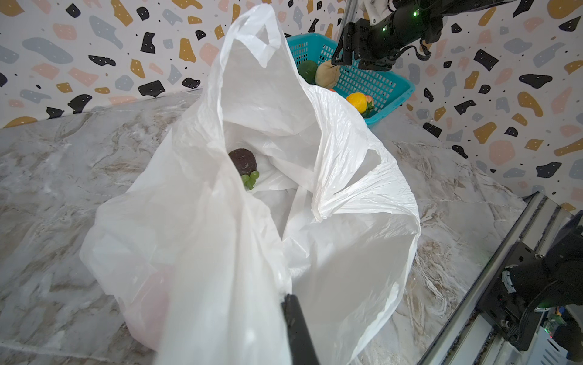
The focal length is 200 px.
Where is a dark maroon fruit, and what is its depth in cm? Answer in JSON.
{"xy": [241, 156], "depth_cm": 37.2}
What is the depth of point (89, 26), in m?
0.402
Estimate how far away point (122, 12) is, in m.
0.415
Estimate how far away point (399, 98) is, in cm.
47.0
